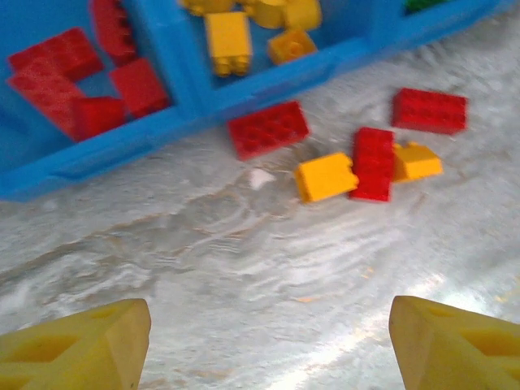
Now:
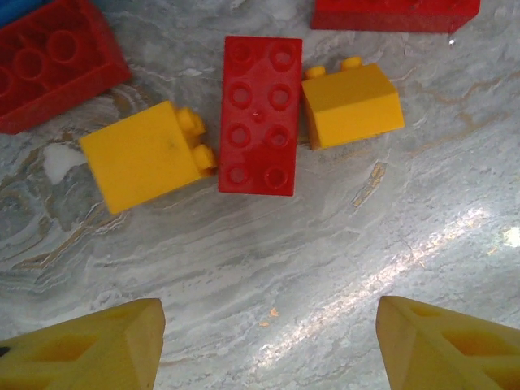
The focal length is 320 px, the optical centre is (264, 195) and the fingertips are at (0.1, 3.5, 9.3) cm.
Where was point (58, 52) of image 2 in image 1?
[284, 124]
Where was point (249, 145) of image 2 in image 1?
[372, 176]
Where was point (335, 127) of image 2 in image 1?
[414, 170]
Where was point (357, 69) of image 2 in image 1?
[416, 146]
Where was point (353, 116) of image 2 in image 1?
[422, 166]
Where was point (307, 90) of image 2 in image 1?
[398, 153]
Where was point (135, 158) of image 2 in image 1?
[327, 176]
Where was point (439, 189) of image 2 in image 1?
[452, 208]
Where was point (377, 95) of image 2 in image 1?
[431, 158]
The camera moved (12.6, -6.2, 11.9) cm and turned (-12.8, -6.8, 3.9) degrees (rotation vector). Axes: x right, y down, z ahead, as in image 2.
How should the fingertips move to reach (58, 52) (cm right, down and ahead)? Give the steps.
In image 1: (284, 124)
Lens distortion: small
With the camera's turn undone = (284, 124) rotated by (12.8, 6.8, -3.9) degrees = (318, 39)
Shift in x = 318 - 58 = 260 px
Pixels from centre = 318 - 264 = 54 px
Depth = (focal length * move right - pixels from centre * move ahead) / shift = (320 * 12.6 - 54 * 11.9) / 260 = (4032 - 642.6) / 260 = 3389.4 / 260 = 13.0 cm
Right of the camera ~ -8.5 cm
Down from the camera ~ -5.9 cm
From the fingertips = (right, down, depth) - fingertips = (-8.5, -5.9, 13.0) - (0.1, 3.5, 9.3) = (-8.6, -9.4, 3.7) cm
Between the fingers? no
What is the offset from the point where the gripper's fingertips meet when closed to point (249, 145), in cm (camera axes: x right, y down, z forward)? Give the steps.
In image 1: (372, 176)
Lens distortion: small
With the camera's turn undone = (372, 176) rotated by (12.8, 6.8, -3.9) degrees = (418, 90)
Shift in x = 418 - 249 = 169 px
Pixels from centre = 418 - 264 = 154 px
Depth = (focal length * move right - pixels from centre * move ahead) / shift = (320 * 12.6 - 154 * 11.9) / 169 = (4032 - 1832.6) / 169 = 2199.4 / 169 = 13.0 cm
Right of the camera = (x - centre x) * depth / focal length = (249 - 264) * 13.0 / 320 = -0.6 cm
Down from the camera = (y - centre y) * depth / focal length = (145 - 195) * 13.0 / 320 = -2.0 cm
From the fingertips = (right, down, depth) - fingertips = (-0.6, -2.0, 13.0) - (0.1, 3.5, 9.3) = (-0.7, -5.5, 3.7) cm
Between the fingers? no
